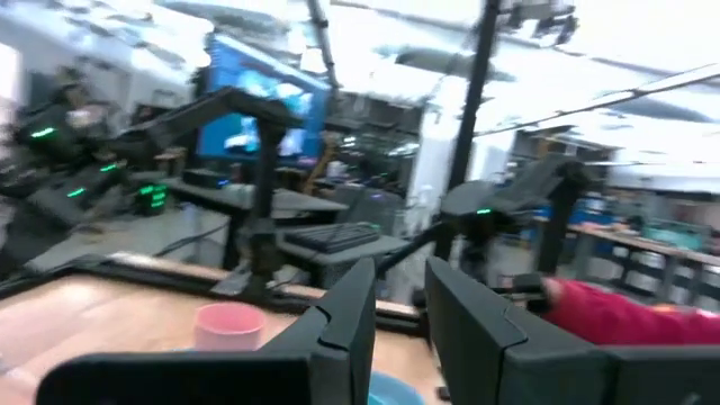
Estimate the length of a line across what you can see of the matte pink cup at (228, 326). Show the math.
Actual span: about 7.7 cm
Edges: (195, 326), (262, 326)
Span in the image = 262 - 195 = 67 px
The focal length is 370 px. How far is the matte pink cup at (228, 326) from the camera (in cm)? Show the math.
Distance = focal length * actual span / span in the image = 370 * 7.7 / 67 = 42.5 cm
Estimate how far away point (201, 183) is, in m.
1.324
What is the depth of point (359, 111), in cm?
513.7
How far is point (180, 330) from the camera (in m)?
0.596
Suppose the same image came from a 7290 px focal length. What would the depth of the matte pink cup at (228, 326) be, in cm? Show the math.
Distance = focal length * actual span / span in the image = 7290 * 7.7 / 67 = 837.8 cm
